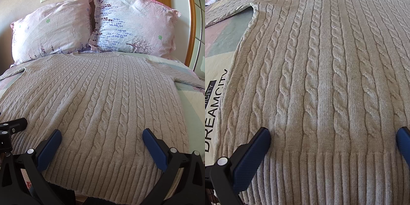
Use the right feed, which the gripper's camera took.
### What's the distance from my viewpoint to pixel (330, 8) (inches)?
7.9 inches

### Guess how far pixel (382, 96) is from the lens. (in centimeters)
11.7 centimeters

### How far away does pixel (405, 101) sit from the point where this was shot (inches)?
4.5 inches

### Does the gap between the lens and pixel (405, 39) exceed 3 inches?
Yes

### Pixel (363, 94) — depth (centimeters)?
12.0 centimeters

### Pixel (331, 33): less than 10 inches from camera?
Yes

